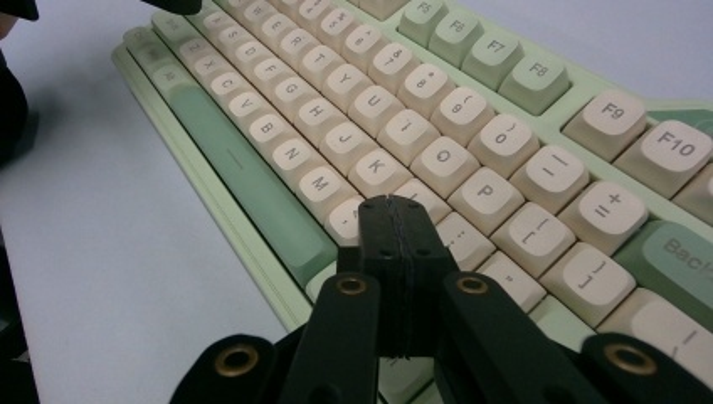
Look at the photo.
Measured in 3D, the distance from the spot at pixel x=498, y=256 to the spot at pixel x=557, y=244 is 17 millimeters.
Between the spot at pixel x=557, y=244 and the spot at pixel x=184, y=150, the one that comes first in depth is the spot at pixel x=557, y=244.
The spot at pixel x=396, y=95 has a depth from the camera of 149 millimeters.
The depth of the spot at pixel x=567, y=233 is 107 millimeters.
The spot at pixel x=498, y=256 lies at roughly 109 millimeters from the camera.
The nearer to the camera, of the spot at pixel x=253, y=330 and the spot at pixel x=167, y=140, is the spot at pixel x=253, y=330.
